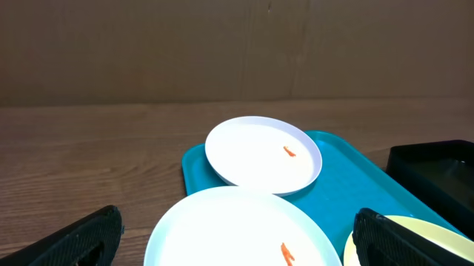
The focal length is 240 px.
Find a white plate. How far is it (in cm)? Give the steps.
Pixel: (226, 227)
Endpoints: (156, 226), (318, 226)
Apparent span = 318 − 156 = 162 px
Actual span ≈ 17.3 cm
Depth = focal length × actual span / apparent span = 240 × 17.3 / 162 = 25.6 cm
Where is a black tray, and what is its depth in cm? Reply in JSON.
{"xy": [430, 167], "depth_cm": 42.0}
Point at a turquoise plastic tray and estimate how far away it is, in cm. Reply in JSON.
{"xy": [352, 185], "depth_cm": 36.7}
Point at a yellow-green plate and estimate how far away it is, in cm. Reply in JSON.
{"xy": [455, 243], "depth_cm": 26.8}
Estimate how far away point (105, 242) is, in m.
0.085
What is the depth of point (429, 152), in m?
0.423
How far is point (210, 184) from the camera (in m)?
0.349
